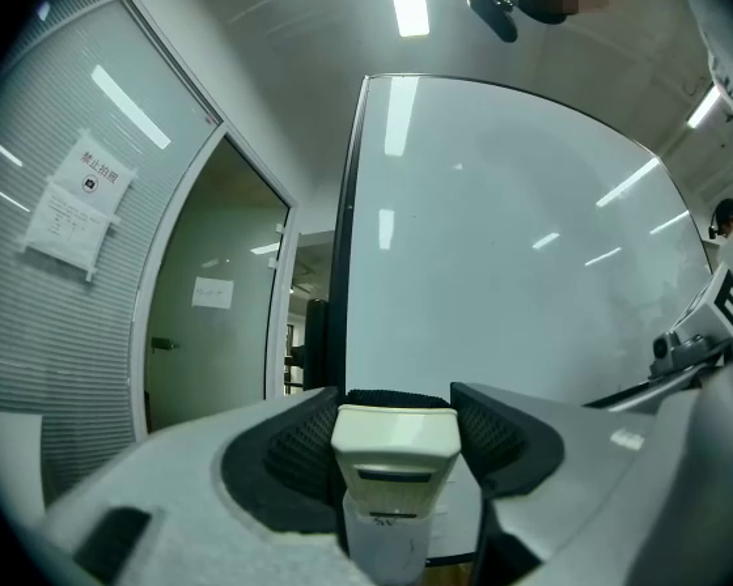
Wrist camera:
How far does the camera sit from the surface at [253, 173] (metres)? Approximately 1.278 metres.
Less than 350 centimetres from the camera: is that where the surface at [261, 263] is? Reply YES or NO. YES
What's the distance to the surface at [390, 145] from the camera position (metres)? Around 0.253 metres.
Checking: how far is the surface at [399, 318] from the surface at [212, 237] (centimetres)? Close to 143.1 centimetres.
